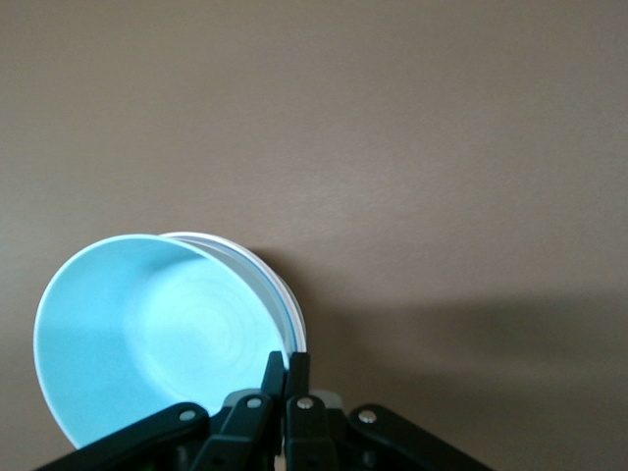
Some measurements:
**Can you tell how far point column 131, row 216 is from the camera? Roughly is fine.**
The z-distance from the camera to point column 131, row 216 is 26 centimeters.

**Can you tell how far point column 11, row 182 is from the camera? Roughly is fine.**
Point column 11, row 182 sits 29 centimeters from the camera.

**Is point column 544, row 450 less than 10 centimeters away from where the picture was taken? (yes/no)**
No

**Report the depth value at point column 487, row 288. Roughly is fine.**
The range from the camera to point column 487, row 288 is 21 centimeters.

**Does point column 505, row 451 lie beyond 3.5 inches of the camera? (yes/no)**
Yes

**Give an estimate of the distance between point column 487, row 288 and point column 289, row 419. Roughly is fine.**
The real-world distance between point column 487, row 288 and point column 289, row 419 is approximately 14 centimeters.

